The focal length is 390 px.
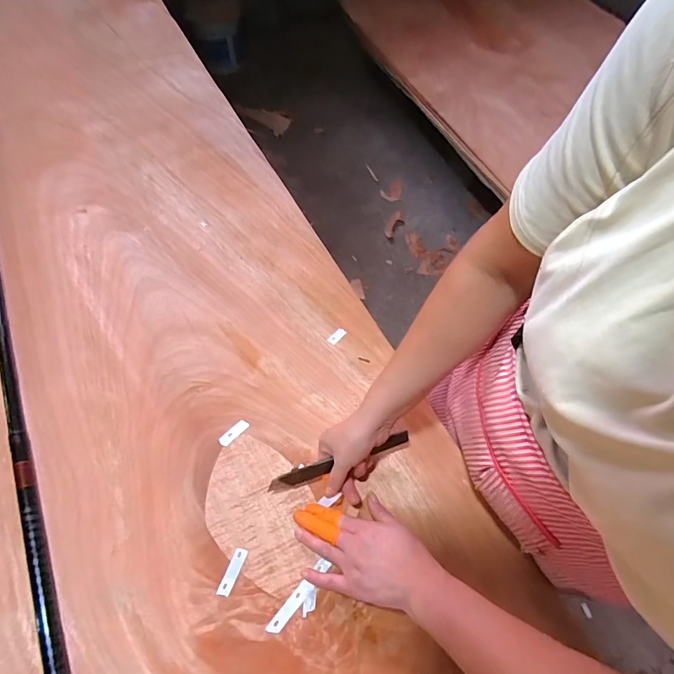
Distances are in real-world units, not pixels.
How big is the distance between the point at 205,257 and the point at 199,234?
0.180ft

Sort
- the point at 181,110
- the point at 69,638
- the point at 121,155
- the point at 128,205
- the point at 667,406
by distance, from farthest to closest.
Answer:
the point at 181,110, the point at 121,155, the point at 128,205, the point at 69,638, the point at 667,406

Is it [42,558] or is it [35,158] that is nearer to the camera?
[42,558]

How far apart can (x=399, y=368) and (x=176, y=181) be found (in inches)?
23.80

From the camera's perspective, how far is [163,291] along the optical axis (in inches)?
24.34

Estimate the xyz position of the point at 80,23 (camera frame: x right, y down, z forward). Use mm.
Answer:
(-697, -853, 1062)

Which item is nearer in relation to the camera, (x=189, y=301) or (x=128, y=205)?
(x=189, y=301)

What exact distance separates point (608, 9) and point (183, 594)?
2.98 metres

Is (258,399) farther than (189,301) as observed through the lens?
No

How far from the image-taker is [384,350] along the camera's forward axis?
2.001 feet

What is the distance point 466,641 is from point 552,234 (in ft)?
1.07

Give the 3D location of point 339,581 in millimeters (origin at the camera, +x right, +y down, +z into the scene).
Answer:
(3, 257, 411)

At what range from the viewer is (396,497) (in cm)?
48.8

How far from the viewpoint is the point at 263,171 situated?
0.80 m

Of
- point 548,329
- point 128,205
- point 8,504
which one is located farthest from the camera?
point 128,205

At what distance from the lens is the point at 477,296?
0.37 m

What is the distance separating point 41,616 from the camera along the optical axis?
1.289 ft

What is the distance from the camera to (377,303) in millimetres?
1530

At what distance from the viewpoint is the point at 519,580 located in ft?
1.46

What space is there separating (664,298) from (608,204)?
0.218 ft

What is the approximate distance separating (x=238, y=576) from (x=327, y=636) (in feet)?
0.37

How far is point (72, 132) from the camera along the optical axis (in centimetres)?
80.2

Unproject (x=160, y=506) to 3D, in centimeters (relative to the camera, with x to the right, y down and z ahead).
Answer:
(-20.8, 20.1, 46.3)
